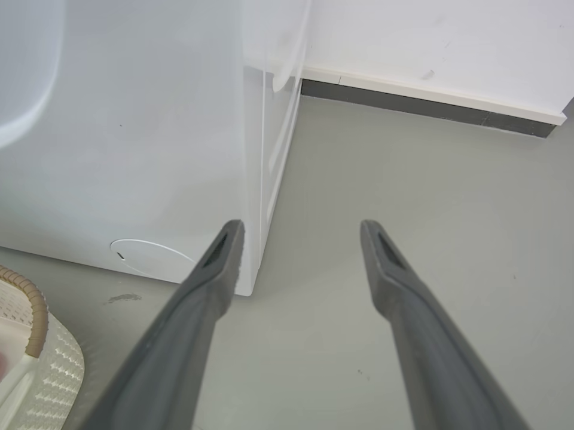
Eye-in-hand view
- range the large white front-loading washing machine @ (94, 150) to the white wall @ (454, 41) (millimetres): 724
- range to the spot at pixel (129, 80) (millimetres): 177
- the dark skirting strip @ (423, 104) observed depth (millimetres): 734
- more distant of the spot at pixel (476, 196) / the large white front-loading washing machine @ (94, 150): spot at pixel (476, 196)
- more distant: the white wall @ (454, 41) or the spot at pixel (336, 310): white wall @ (454, 41)
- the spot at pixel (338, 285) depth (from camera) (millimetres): 459
